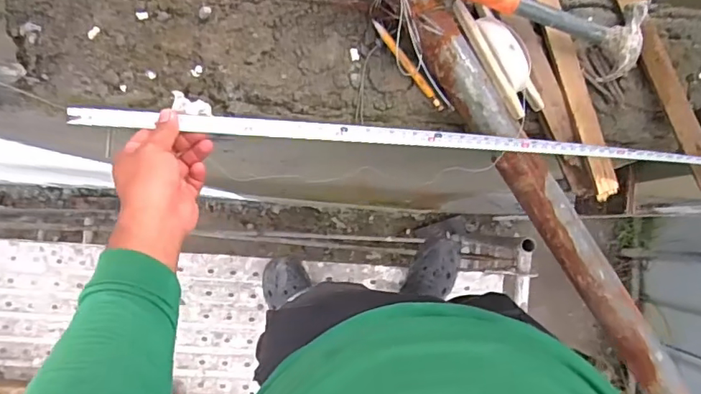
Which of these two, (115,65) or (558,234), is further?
(115,65)

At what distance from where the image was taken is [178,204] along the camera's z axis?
0.545 meters

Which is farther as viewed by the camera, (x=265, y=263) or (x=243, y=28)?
(x=265, y=263)

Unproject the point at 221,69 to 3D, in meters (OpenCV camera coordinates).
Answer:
(-0.143, -0.144, 0.624)

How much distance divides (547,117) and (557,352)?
0.304 meters

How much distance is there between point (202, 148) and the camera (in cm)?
61.1

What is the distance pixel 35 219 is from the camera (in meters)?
2.166

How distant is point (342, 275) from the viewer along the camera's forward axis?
4.747ft

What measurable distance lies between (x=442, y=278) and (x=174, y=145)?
0.920m

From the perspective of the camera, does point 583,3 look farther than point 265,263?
No

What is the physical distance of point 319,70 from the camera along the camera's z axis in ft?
2.078

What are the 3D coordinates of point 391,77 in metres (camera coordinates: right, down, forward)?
(0.050, -0.141, 0.631)

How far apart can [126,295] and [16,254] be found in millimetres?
1221

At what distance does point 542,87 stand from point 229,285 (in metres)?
1.072

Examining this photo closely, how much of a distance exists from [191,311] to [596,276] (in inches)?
45.83

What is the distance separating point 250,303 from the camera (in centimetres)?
144.8

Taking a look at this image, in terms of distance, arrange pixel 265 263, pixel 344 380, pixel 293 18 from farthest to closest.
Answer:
pixel 265 263, pixel 293 18, pixel 344 380

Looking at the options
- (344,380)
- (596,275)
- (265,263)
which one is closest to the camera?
(344,380)

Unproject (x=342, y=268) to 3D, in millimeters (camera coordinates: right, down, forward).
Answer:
(-18, 193, 1451)

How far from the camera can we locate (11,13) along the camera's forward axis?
61.7cm

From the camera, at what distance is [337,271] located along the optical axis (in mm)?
1456

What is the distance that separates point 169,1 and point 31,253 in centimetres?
111.4

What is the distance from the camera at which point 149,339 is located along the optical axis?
0.455m
